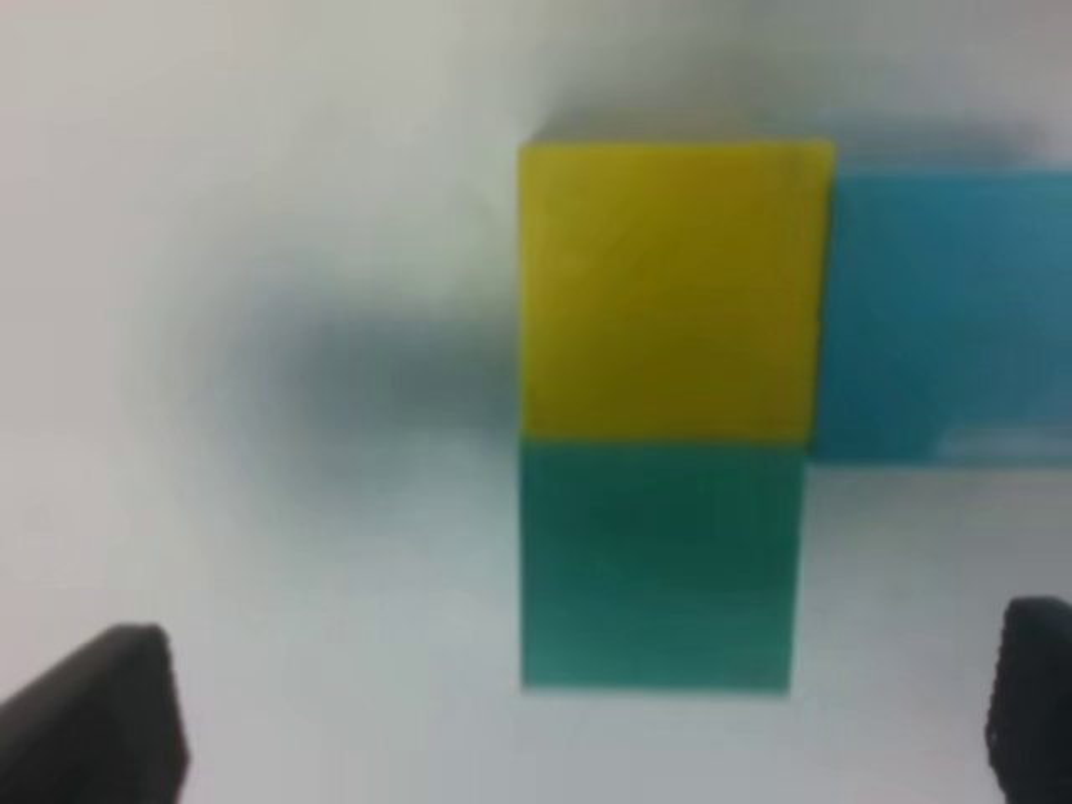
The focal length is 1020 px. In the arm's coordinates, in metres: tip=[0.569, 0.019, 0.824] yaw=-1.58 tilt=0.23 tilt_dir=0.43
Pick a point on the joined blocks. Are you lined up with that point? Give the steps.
Joined blocks: pixel (670, 421)
Where the gripper would land: (567, 589)
Offset right in the image: about 0.014 m
Offset up in the image: about 0.024 m
Image right, in the arm's axes = (cos(yaw), sin(yaw)) = (cos(-1.58), sin(-1.58)) = (-0.009, -1.000)
Image up, in the arm's axes = (-sin(yaw), cos(yaw)) = (1.000, -0.009)
Move = offset right * image right + offset up * image up = 0.014 * (-0.009, -1.000) + 0.024 * (1.000, -0.009) = (0.024, -0.014) m
Goal = tip + move = (0.569, 0.019) + (0.024, -0.014) = (0.593, 0.005) m
Length of the move = sqrt(0.024^2 + (-0.014)^2) = 0.028 m
Lined up (within 0.02 m)? 0.028 >= 0.02, so no
